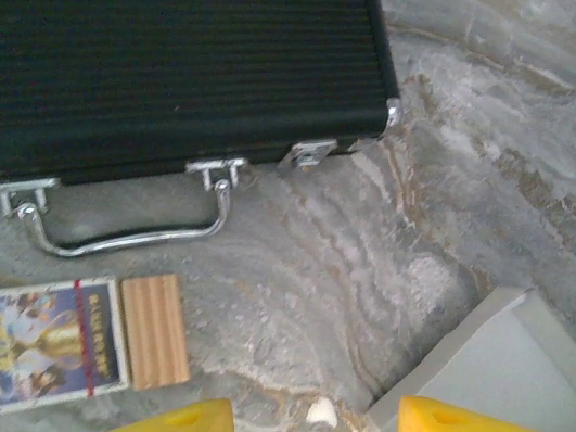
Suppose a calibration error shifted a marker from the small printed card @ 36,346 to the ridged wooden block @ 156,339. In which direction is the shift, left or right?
right
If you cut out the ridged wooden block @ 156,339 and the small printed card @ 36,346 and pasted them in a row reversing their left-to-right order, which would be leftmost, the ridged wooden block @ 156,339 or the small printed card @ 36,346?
the ridged wooden block
